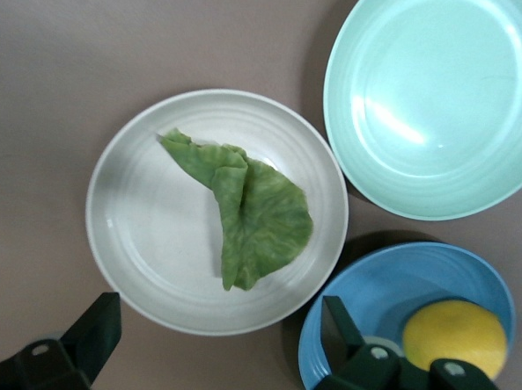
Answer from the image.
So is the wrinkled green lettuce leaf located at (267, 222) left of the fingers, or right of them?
right
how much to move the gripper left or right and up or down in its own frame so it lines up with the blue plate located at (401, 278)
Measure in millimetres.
right: 153mm and down: 36mm
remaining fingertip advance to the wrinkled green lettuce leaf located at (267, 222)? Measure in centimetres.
11.3cm
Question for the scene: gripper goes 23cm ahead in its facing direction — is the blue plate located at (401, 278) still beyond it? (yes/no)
no
